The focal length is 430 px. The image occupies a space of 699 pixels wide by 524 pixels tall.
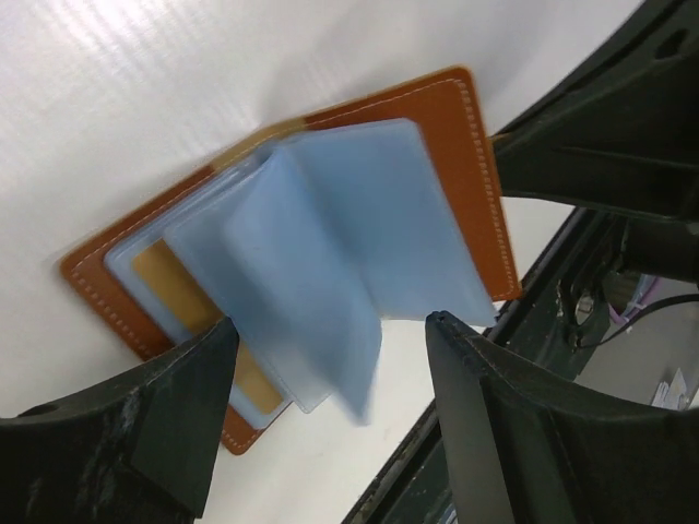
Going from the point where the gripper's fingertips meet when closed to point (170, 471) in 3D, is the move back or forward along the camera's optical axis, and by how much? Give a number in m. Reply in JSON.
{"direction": "back", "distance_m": 0.059}

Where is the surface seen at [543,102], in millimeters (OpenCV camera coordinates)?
(74, -64, 164)

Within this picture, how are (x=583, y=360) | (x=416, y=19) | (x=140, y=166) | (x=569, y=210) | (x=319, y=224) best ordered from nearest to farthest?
(x=140, y=166) < (x=319, y=224) < (x=416, y=19) < (x=569, y=210) < (x=583, y=360)

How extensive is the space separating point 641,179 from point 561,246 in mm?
176

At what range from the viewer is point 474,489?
0.303 feet

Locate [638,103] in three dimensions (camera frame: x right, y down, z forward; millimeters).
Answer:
(96, -55, 142)

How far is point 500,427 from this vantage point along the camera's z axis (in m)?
0.076

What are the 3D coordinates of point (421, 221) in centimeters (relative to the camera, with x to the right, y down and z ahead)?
(2.4, -1.6, 14.9)

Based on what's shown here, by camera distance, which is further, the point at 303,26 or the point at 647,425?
the point at 303,26

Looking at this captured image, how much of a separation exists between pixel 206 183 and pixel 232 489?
0.430 feet

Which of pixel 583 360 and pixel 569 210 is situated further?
pixel 583 360

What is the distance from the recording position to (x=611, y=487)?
5.0 cm

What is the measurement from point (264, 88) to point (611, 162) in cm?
13.2

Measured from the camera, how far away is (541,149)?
16.3 centimetres

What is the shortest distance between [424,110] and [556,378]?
0.092m

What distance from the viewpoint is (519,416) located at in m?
0.068

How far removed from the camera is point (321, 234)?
0.158 metres

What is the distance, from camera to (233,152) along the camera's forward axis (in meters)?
0.151

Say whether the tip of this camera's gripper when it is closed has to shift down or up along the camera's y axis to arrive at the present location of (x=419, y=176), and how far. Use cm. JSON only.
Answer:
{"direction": "up", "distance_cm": 4.8}

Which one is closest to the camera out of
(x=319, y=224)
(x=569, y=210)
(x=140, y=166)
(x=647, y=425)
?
(x=647, y=425)

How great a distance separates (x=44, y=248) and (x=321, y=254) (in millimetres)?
86

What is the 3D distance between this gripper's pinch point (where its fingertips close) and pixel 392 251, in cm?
3.5

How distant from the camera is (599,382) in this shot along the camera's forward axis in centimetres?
43.3

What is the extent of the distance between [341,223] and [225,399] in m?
0.073

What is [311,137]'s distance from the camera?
0.468 ft

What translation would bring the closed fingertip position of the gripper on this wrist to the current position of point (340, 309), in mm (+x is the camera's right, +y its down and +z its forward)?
(2, -2, 18)

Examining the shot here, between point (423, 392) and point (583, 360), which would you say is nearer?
point (423, 392)
